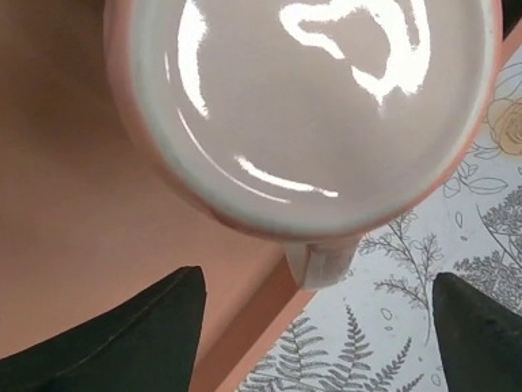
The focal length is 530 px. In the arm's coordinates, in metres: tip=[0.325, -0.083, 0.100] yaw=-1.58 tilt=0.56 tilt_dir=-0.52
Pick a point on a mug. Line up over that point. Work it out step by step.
Mug: at (303, 48)
Going straight down, the gripper lands at: (314, 279)
Gap right in the picture: about -0.010 m
Gap up in the picture: about 0.066 m
Picture right, in the arm's axes = (cos(yaw), sin(yaw)) = (cos(-1.58), sin(-1.58)) = (-0.009, -1.000)
Picture up, in the arm's axes = (-sin(yaw), cos(yaw)) = (1.000, -0.009)
Move = gap right * picture right + gap up * picture up = -0.010 * (-0.009, -1.000) + 0.066 * (1.000, -0.009) = (0.066, 0.009) m
New position = tip + move = (0.325, -0.083) + (0.066, 0.009) = (0.391, -0.074) m
Length of the move = sqrt(0.066^2 + 0.009^2) = 0.067 m
Already lined up (within 0.02 m)? 0.067 >= 0.02, so no
